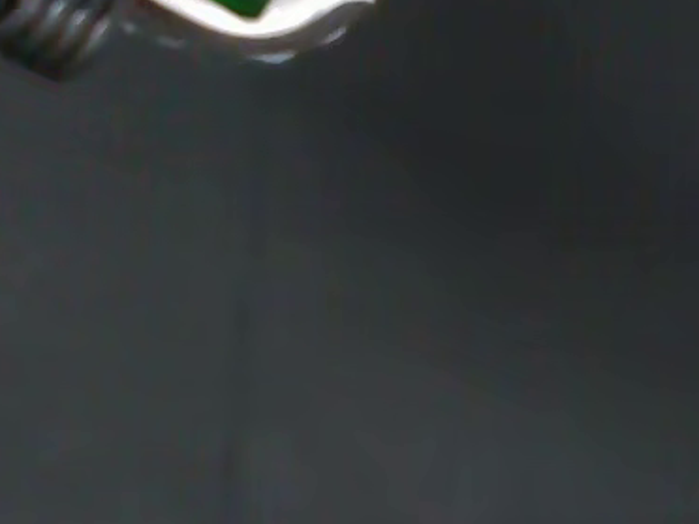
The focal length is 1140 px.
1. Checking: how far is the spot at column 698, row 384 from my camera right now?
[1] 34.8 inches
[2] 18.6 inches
[2] 18.6 inches
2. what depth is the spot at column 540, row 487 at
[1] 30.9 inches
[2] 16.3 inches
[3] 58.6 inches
[2] 16.3 inches
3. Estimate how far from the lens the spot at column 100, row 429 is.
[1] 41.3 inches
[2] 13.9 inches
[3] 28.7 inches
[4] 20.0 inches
[2] 13.9 inches
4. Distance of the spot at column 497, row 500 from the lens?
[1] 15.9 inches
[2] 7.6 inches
[1] 15.9 inches
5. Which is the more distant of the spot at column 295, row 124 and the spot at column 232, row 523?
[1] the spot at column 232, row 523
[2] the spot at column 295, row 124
[2] the spot at column 295, row 124
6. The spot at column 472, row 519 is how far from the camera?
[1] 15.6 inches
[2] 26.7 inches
[1] 15.6 inches
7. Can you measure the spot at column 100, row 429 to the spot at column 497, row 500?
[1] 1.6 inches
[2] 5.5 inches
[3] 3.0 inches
[2] 5.5 inches
